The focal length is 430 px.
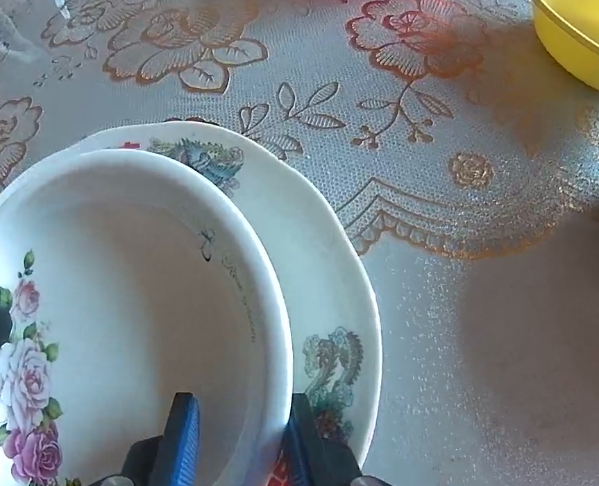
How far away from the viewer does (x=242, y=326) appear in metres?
0.132

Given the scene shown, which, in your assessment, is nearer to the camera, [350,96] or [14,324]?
[14,324]

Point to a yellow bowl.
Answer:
(593, 23)

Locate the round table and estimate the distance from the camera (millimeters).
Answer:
(488, 293), 167 millimeters

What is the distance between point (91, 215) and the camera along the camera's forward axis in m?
0.148

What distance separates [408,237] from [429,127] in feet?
0.206

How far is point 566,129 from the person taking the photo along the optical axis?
196 millimetres

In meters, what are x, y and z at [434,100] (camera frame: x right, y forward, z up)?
(0.073, 0.211, 0.076)

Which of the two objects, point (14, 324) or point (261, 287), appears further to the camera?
point (14, 324)

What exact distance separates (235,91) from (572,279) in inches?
7.78

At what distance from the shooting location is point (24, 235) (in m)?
0.146

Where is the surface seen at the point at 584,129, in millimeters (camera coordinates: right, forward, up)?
(161, 195, 67)

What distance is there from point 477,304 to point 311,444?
0.104 meters

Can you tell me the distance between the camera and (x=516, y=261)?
0.560ft

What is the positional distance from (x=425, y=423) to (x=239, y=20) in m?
0.259

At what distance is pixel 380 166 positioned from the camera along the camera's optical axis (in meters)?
0.197

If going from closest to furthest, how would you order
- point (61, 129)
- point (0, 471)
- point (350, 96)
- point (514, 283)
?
point (0, 471)
point (514, 283)
point (350, 96)
point (61, 129)

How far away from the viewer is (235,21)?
0.848ft

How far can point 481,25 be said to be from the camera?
0.234 m
